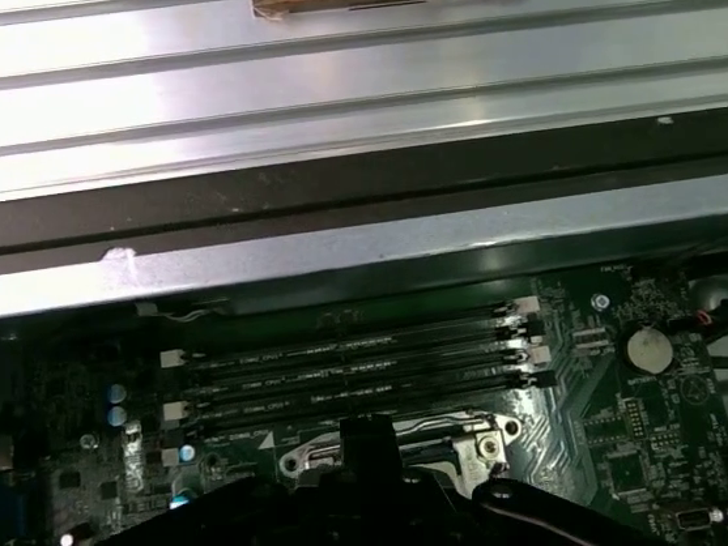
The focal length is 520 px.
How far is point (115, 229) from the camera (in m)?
0.082
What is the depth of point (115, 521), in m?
0.208
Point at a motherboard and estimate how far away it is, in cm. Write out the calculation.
Pixel: (544, 382)
Edges: (24, 404), (722, 404)
Span in the image = 722 - 24 = 698 px
Actual span: about 30.0 cm
Distance = focal length * actual span / span in the image = 520 * 30.0 / 698 = 22.3 cm
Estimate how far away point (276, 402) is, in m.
0.219
